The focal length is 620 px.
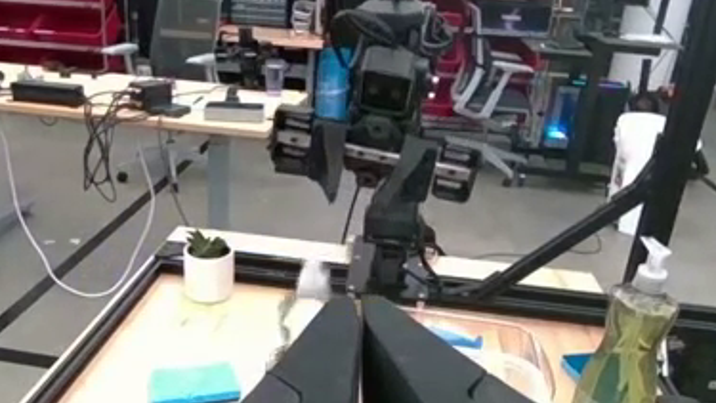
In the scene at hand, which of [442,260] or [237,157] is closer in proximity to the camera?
[442,260]

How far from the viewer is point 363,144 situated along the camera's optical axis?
0.550 meters

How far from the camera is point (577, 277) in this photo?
107.5cm

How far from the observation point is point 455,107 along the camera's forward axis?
14.250 ft

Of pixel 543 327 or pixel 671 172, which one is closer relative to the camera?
pixel 671 172

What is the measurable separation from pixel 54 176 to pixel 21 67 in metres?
1.145

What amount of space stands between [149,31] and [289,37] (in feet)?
4.406

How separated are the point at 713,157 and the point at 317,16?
128.61 inches

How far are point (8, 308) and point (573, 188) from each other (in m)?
3.444

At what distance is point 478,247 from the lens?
10.560ft

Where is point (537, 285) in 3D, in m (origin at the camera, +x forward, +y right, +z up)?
(1.038, 0.292, -0.139)

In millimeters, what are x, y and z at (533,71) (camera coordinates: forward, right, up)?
(4154, 1130, 840)

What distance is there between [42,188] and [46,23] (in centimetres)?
189.8

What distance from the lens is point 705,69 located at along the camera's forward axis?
2.660 feet

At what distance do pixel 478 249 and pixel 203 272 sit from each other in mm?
2452

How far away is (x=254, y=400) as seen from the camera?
6.7 centimetres

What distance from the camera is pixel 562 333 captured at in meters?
0.927

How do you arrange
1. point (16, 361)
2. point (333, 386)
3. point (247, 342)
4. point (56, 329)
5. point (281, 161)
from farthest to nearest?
1. point (56, 329)
2. point (16, 361)
3. point (247, 342)
4. point (281, 161)
5. point (333, 386)

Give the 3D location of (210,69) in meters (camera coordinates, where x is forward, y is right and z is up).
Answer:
(3.246, -0.782, 0.697)

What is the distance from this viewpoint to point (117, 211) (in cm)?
320.5

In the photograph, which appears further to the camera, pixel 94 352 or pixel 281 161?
pixel 94 352

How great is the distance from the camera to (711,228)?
3.658m

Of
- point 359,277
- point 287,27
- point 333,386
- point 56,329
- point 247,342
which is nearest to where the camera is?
point 333,386
